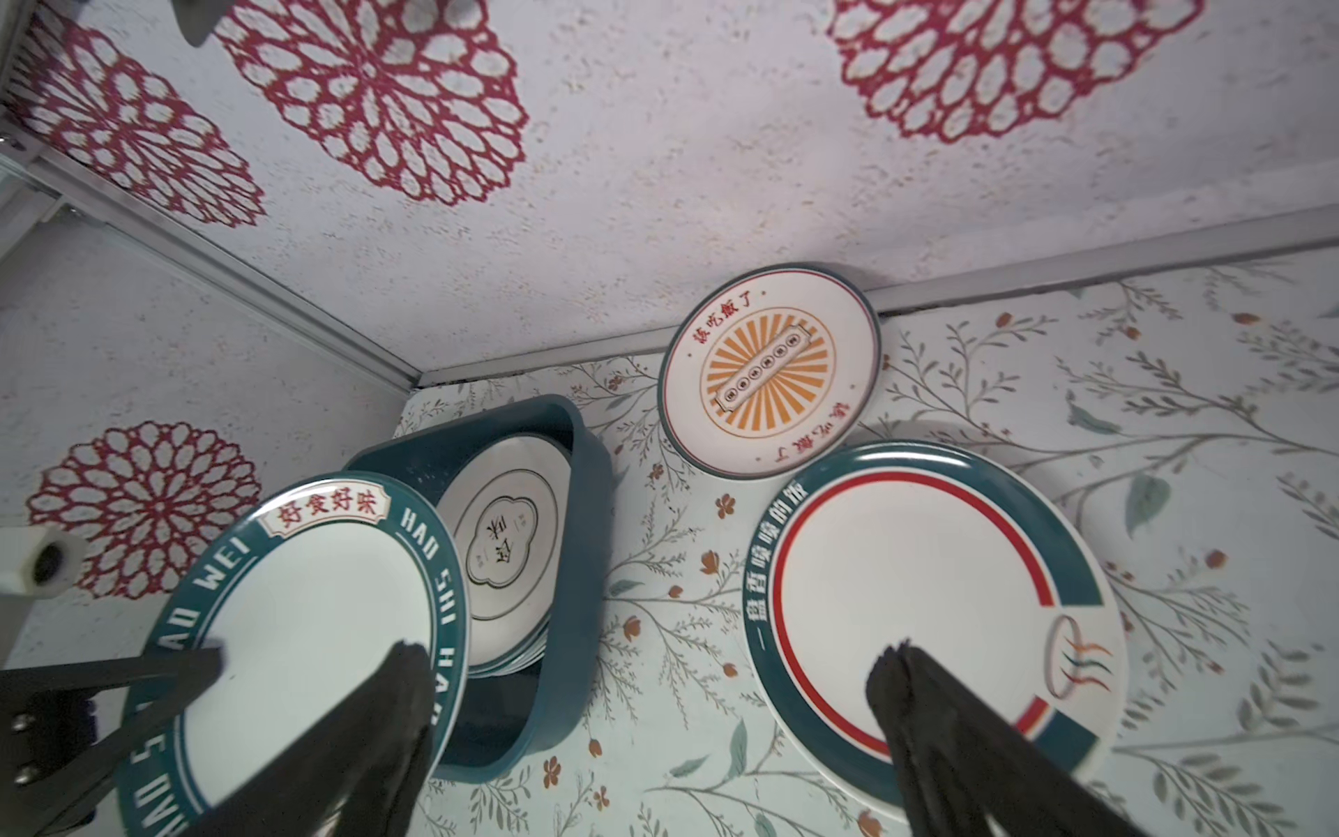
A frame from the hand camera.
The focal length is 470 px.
Vertical direction in the photo, the lettered plate at (x=769, y=373) to the teal-rimmed plate at (x=904, y=545): down.
Horizontal centring requires the teal-rimmed plate at (x=904, y=545) to move toward the left.
